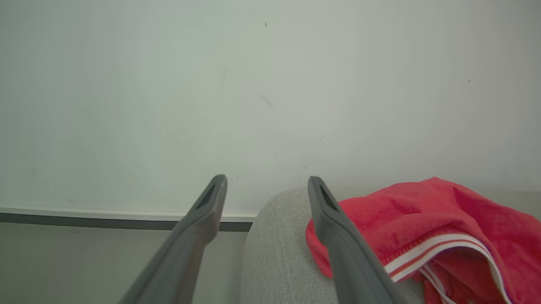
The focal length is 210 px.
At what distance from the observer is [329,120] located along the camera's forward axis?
542 millimetres

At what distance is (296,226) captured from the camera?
0.907 feet

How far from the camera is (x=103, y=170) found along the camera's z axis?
552 millimetres

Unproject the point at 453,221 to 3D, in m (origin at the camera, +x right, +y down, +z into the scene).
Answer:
(0.138, 0.040, 0.150)

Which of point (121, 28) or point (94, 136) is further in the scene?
point (94, 136)

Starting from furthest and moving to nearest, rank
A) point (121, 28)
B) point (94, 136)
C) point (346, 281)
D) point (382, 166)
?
1. point (382, 166)
2. point (94, 136)
3. point (121, 28)
4. point (346, 281)

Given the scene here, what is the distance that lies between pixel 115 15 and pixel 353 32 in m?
0.497

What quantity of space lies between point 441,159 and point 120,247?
1002 millimetres

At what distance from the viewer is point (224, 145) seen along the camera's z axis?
550 millimetres

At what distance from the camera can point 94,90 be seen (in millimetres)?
455

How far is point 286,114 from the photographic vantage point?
0.524 meters

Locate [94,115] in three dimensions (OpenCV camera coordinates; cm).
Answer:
(-41.8, -12.7, 48.2)

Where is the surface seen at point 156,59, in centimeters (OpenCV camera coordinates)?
(-24.5, -23.6, 44.1)

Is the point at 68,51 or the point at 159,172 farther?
the point at 159,172

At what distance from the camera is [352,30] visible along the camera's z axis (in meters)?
0.447

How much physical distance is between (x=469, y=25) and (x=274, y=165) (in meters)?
0.582

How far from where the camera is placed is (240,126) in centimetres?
52.9

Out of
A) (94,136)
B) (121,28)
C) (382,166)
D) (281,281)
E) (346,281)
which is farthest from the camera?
(382,166)

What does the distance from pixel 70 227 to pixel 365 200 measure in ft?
2.732

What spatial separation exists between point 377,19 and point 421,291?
0.519 metres

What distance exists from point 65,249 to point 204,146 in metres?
0.489

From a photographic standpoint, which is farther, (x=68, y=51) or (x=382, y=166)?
(x=382, y=166)

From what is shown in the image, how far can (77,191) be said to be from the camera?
57.4 centimetres
